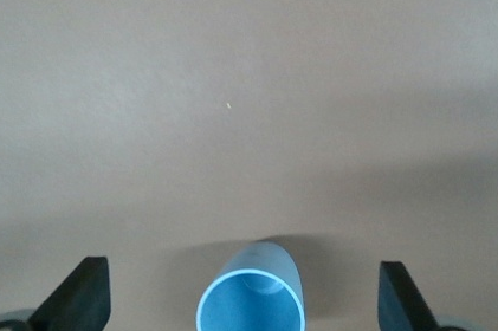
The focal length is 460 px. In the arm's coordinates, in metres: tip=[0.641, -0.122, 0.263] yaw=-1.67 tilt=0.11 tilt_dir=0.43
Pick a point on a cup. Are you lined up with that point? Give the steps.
Cup: pixel (250, 313)
Spot straight below the gripper: (278, 179)
Offset right in the image ≈ -0.026 m
Offset up in the image ≈ -0.115 m
Image right, in the arm's axes = (cos(yaw), sin(yaw)) = (cos(-1.67), sin(-1.67)) = (-0.099, -0.995)
Image up, in the arm's axes = (-sin(yaw), cos(yaw)) = (0.995, -0.099)
Move = offset right × image right + offset up × image up = -0.026 × (-0.099, -0.995) + (-0.115) × (0.995, -0.099) = (-0.112, 0.037) m
Goal = tip + move = (0.641, -0.122) + (-0.112, 0.037) = (0.529, -0.085) m
Length of the move = √((-0.112)² + 0.037²) = 0.118 m
Lined up (within 0.02 m)? 0.118 ≥ 0.02, so no
